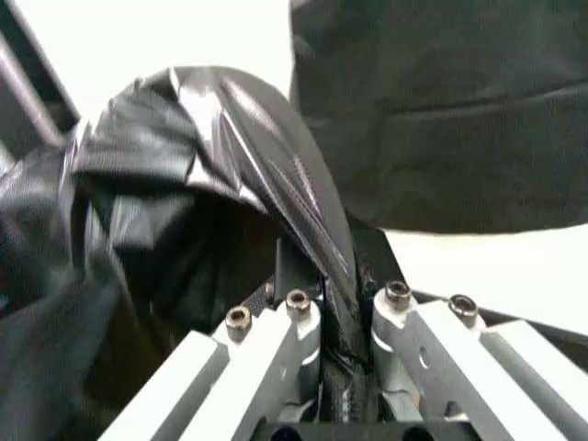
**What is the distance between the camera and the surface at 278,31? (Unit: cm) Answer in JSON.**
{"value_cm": 34.7}

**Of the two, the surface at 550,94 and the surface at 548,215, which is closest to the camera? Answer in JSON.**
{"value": "surface at 550,94"}

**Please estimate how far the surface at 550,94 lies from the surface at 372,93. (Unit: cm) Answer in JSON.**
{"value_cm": 14.4}

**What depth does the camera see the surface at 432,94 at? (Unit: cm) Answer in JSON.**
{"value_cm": 27.3}

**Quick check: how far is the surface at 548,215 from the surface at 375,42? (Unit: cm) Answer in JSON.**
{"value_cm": 21.6}

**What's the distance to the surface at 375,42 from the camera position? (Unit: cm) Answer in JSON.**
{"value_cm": 26.9}

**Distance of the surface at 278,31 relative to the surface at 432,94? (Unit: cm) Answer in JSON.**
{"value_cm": 17.9}

